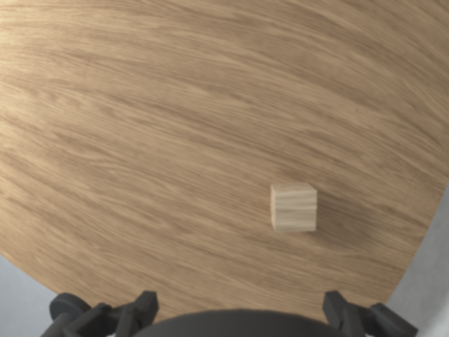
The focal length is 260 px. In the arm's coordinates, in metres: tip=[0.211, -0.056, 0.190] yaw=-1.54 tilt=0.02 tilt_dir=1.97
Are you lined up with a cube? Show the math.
Cube: at (293, 207)
Where the gripper would land: (243, 218)
Error right in the picture ≈ 0.044 m
Error up in the picture ≈ 0.022 m
Picture right, in the arm's axes = (cos(yaw), sin(yaw)) = (cos(-1.54), sin(-1.54)) = (0.031, -1.000)
Picture up, in the arm's axes = (-sin(yaw), cos(yaw)) = (1.000, 0.031)
Move = error right × picture right + error up × picture up = 0.044 × (0.031, -1.000) + 0.022 × (1.000, 0.031) = (0.023, -0.043) m
Target = tip + move = (0.211, -0.056) + (0.023, -0.043) = (0.234, -0.099) m
Distance to move = √(0.023² + (-0.043)²) = 0.049 m
Lined up (within 0.02 m)? 0.049 ≥ 0.02, so no
